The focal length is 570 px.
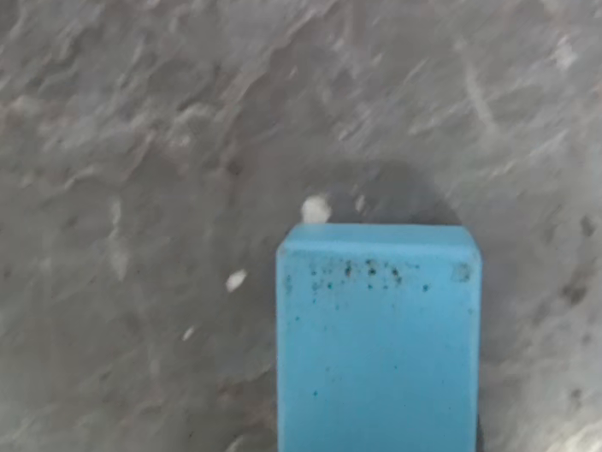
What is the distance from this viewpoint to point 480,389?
0.309 ft

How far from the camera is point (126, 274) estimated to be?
0.099 m

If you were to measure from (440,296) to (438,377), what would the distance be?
0.011 meters

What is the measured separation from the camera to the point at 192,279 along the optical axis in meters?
0.098

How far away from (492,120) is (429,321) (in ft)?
0.103

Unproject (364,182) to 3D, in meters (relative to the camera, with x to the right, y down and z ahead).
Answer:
(0.011, -0.007, 0.090)

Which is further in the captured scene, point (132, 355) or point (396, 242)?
point (132, 355)

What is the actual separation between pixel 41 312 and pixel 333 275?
0.053m

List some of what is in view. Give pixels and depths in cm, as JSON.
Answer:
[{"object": "blue bar", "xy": [375, 364], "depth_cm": 8.0}]

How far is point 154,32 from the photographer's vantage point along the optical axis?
9.1 cm

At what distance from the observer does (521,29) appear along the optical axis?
0.083m

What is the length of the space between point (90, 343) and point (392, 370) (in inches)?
2.05

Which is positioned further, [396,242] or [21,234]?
[21,234]

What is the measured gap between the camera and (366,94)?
88 mm

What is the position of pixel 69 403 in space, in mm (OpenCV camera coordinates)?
(-38, 27, 105)

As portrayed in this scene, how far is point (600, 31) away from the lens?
0.266ft

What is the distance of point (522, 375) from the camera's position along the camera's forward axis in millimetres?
93
